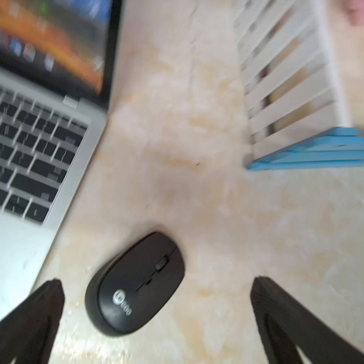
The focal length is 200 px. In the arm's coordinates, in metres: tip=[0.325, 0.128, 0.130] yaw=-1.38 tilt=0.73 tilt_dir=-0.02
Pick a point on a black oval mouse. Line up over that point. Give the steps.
Black oval mouse: pixel (136, 286)
Where the gripper would land: (137, 266)
Error right in the image ~ -0.001 m
Error up in the image ~ -0.015 m
Image right, in the arm's axes = (cos(yaw), sin(yaw)) = (cos(-1.38), sin(-1.38)) = (0.190, -0.982)
Image up, in the arm's axes = (-sin(yaw), cos(yaw)) = (0.982, 0.190)
Move = error right * image right + error up * image up = -0.001 * (0.190, -0.982) + (-0.015) * (0.982, 0.190) = (-0.015, -0.002) m
Goal = tip + move = (0.325, 0.128) + (-0.015, -0.002) = (0.310, 0.126) m
Length of the move = sqrt((-0.015)**2 + (-0.002)**2) = 0.015 m
Lined up before the move (within 0.02 m)? 0.015 < 0.02, so yes
